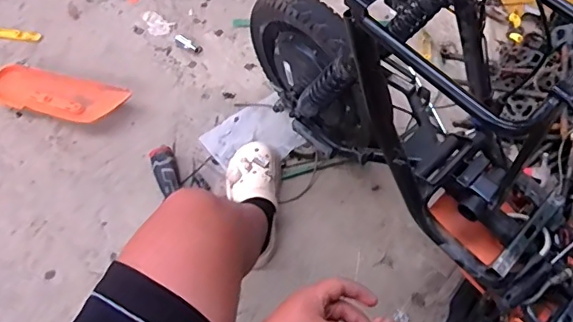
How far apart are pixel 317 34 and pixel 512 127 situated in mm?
445

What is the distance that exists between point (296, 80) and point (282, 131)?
0.235 meters

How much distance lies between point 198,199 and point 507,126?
371 mm

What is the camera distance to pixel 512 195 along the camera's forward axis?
35.82 inches

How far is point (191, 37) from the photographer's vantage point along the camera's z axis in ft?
4.632

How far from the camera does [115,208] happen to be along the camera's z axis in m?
1.185

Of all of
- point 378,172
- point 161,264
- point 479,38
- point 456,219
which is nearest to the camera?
point 161,264

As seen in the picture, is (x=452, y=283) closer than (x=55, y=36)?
Yes

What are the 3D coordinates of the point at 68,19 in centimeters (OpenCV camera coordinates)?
(-61.2, -40.5, 143.3)

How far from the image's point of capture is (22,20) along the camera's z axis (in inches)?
56.46

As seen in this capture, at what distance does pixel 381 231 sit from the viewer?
1.149 meters

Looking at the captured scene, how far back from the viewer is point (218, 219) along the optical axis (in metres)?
0.619

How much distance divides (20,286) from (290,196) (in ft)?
1.962

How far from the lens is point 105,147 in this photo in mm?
1263

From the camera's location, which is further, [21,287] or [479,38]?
[21,287]

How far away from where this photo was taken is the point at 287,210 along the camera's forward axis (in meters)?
1.178

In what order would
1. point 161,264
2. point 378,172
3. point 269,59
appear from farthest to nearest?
point 378,172 > point 269,59 > point 161,264

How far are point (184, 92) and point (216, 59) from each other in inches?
5.38

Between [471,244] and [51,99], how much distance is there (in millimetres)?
1072

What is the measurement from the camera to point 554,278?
0.771 m

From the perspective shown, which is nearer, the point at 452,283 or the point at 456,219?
the point at 456,219

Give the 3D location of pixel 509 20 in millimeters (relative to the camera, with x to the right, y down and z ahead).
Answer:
(692, -434, 1425)

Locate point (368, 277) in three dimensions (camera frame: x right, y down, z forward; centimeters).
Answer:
(18.7, 26.2, 110.7)
